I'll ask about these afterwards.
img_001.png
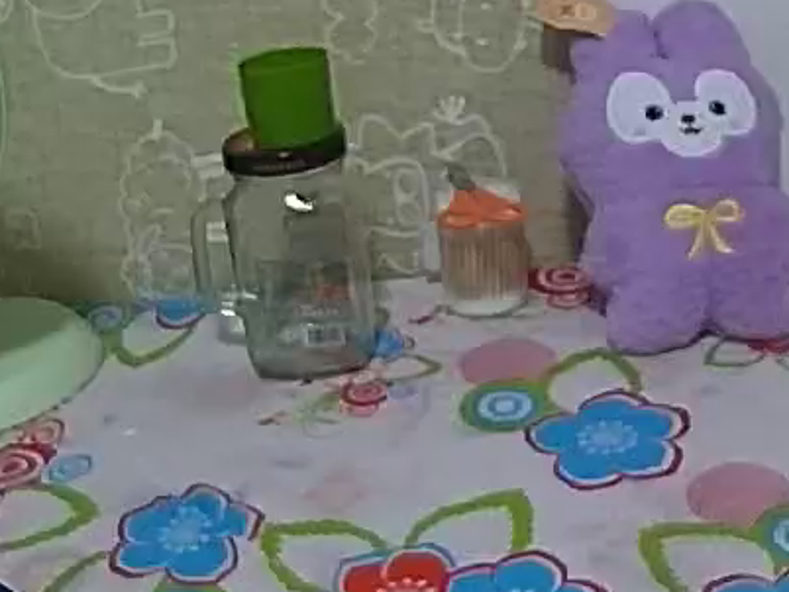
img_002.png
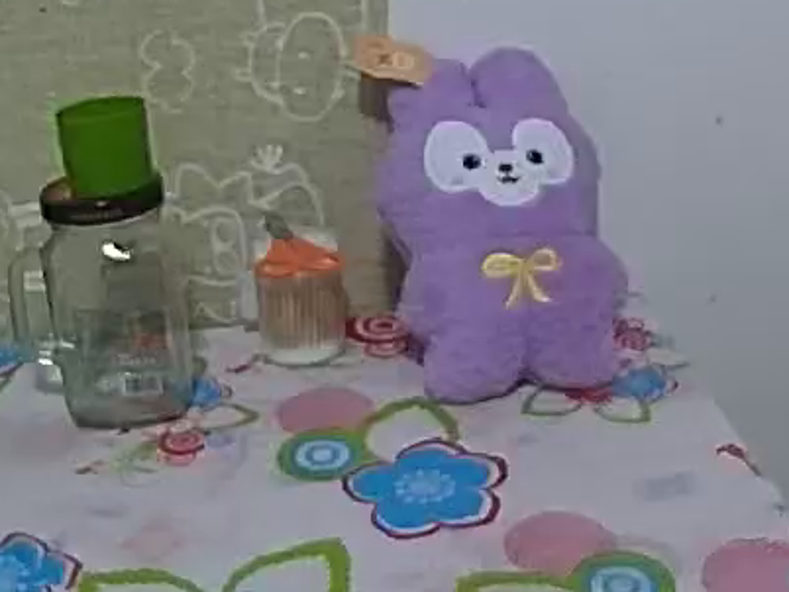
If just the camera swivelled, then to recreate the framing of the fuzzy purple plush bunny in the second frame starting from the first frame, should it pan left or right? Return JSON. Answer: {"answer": "right"}
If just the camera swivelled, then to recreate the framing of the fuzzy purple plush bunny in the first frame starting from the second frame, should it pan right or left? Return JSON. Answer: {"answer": "left"}
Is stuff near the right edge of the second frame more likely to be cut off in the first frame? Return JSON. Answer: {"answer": "yes"}
